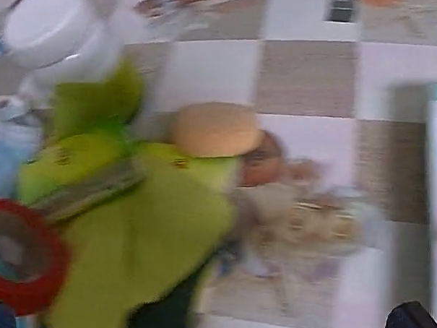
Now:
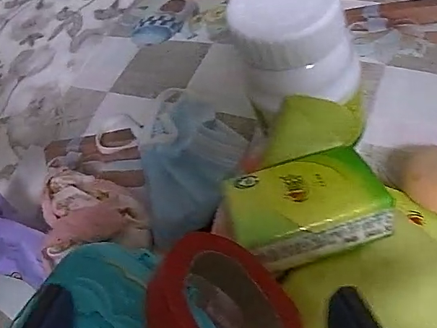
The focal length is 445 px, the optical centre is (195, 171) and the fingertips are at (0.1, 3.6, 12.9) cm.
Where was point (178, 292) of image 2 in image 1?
out of view
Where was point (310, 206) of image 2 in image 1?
[72, 166]
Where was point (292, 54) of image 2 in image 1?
[51, 52]
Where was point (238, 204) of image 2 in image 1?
[24, 176]
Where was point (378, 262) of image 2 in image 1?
[138, 204]
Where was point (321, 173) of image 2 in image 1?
[87, 141]
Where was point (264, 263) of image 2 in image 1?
[43, 215]
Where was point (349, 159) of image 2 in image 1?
[113, 126]
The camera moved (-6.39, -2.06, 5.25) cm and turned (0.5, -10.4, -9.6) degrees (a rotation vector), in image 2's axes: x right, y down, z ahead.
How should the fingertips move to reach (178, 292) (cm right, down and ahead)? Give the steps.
In image 1: out of view, so can't triangulate
Estimated depth ≈ 13.0 cm
Right of the camera = (x - centre x) * depth / focal length = (178 - 195) * 13.0 / 445 = -0.5 cm
Down from the camera = (y - centre y) * depth / focal length = (292 - 171) * 13.0 / 445 = 3.5 cm
From the fingertips = (right, down, depth) - fingertips = (-0.5, 3.5, 13.0) - (0.1, 3.6, 12.9) = (-0.6, -0.1, 0.1) cm
Between the fingers? yes
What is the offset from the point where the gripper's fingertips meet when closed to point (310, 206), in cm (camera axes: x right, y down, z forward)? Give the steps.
In image 1: (72, 166)
Lens distortion: small
With the camera's turn undone = (72, 166) rotated by (-0.5, 10.4, 9.6) degrees = (157, 157)
Parallax in x = 157 - 310 = -153 px
Pixels from centre = 157 - 195 = -38 px
Depth = (focal length * move right - pixels from centre * move ahead) / parallax = (445 * (-6.39) - (-38) * 5.25) / (-153) = (-2843.55 - (-199.5)) / (-153) = -2644.05 / (-153) = 17.3 cm
Right of the camera = (x - centre x) * depth / focal length = (310 - 195) * 17.3 / 445 = 4.5 cm
Down from the camera = (y - centre y) * depth / focal length = (206 - 171) * 17.3 / 445 = 1.4 cm
From the fingertips = (right, down, depth) - fingertips = (4.5, 1.4, 17.3) - (0.1, 3.6, 12.9) = (4.4, -2.2, 4.4) cm
Between the fingers? no
